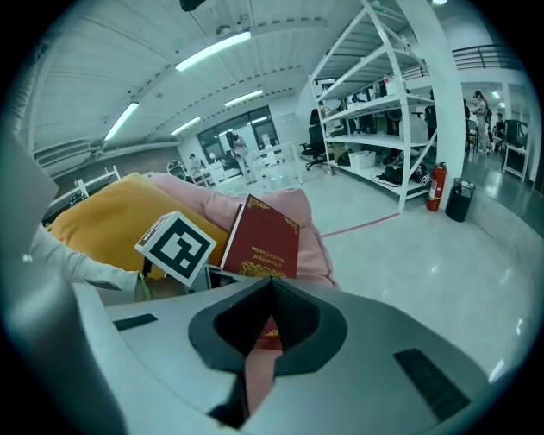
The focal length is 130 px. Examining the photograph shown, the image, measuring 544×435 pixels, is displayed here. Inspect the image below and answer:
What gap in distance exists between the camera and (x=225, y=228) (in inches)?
17.33

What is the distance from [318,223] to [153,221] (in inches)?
42.34

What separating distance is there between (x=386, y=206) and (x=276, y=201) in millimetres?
1100

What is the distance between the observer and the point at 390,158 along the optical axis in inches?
44.43

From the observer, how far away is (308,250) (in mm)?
378

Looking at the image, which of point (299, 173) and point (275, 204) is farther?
point (299, 173)

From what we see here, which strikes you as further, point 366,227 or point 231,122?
point 231,122

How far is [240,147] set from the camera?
95.79 inches

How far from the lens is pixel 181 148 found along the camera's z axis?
3.58 meters

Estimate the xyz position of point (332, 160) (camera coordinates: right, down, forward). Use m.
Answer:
(1.075, -1.021, 2.076)

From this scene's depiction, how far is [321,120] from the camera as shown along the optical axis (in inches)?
69.01

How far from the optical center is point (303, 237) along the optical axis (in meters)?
0.41

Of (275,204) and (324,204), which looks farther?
(324,204)

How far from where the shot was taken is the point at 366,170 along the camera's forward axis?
126.9cm

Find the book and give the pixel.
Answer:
(264, 239)

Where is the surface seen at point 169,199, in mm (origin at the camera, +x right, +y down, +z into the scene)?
(-294, -49, 316)

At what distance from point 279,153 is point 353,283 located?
162.56 inches

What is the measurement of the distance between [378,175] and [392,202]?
0.31 m
